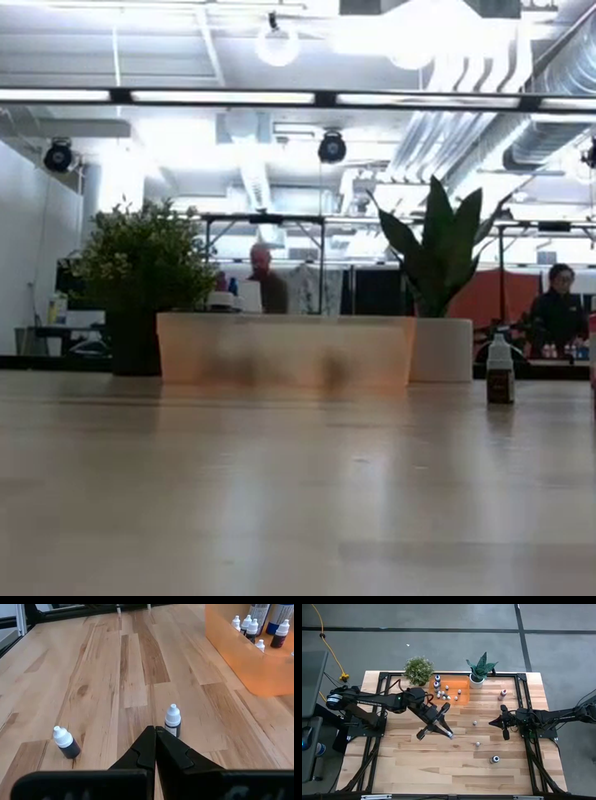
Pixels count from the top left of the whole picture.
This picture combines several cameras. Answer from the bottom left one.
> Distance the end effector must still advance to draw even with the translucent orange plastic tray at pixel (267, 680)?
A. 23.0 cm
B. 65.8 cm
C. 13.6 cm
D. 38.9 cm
C
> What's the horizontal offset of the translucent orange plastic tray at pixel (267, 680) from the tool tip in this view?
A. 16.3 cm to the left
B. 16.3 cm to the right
B
